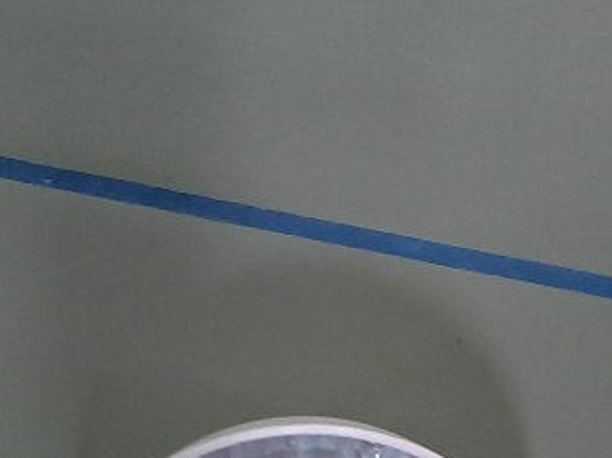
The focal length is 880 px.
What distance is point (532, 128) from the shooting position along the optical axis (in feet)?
1.336

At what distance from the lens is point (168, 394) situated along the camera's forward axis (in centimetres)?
40.9

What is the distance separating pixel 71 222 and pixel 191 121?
7.2 centimetres

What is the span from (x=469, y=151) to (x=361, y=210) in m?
0.057

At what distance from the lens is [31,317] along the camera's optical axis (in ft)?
1.327

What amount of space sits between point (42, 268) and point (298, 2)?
0.169 metres

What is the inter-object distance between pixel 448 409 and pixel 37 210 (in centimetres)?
21.0

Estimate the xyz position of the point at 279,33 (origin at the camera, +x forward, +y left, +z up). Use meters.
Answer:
(0.399, 0.012, 0.090)

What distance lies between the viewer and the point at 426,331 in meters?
0.412

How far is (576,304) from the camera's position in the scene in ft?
1.358

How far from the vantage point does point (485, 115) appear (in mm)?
406

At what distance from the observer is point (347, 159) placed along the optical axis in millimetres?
405

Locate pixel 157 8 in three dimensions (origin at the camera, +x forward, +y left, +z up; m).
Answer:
(0.397, 0.068, 0.101)

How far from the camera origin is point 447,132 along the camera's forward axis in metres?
0.406

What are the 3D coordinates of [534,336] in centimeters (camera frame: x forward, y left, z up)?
(41.4, -10.5, -4.9)

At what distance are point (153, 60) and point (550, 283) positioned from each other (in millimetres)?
209

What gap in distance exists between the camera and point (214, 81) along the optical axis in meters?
0.400

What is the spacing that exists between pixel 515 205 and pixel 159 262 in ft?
0.545
